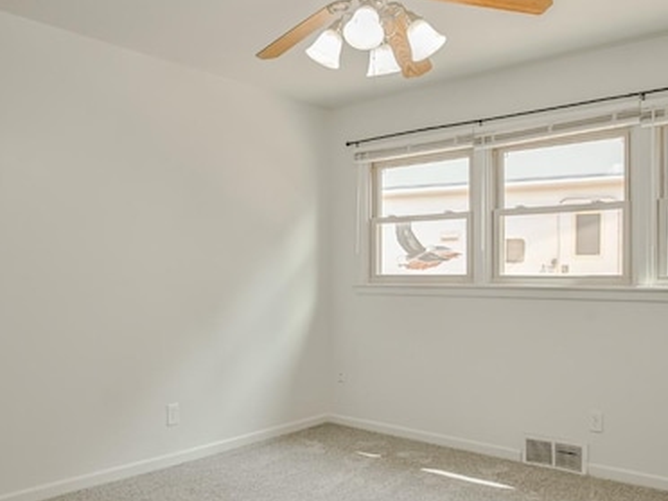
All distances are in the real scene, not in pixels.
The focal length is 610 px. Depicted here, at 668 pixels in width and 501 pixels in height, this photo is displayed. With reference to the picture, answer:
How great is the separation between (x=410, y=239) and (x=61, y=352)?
7.87 ft

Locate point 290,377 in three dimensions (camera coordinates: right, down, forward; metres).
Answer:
(-0.32, 0.92, 4.35)

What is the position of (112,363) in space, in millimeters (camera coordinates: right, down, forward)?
(-1222, 625, 3319)

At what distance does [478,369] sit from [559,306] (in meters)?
0.66

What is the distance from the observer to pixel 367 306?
448 centimetres

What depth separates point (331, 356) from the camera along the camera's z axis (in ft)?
15.4

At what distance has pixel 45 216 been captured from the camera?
3.09 metres

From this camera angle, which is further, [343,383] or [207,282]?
[343,383]

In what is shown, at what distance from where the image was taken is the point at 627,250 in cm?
341

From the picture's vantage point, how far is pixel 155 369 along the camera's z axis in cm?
351

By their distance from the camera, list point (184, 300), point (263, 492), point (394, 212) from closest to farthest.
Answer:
point (263, 492)
point (184, 300)
point (394, 212)

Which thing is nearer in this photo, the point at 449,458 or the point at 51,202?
the point at 51,202

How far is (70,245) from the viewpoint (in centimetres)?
318

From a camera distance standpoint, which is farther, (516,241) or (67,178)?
(516,241)

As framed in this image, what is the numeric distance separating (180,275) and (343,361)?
1528 mm

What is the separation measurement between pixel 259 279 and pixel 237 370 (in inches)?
25.0

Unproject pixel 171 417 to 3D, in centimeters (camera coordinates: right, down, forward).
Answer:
(-97, 99, 356)

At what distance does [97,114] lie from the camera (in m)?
3.31

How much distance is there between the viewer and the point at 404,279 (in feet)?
14.3

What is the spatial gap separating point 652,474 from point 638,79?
2.10m

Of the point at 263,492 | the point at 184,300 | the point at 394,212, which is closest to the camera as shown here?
the point at 263,492

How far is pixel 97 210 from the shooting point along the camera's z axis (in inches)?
130

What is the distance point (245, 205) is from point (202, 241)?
43 centimetres
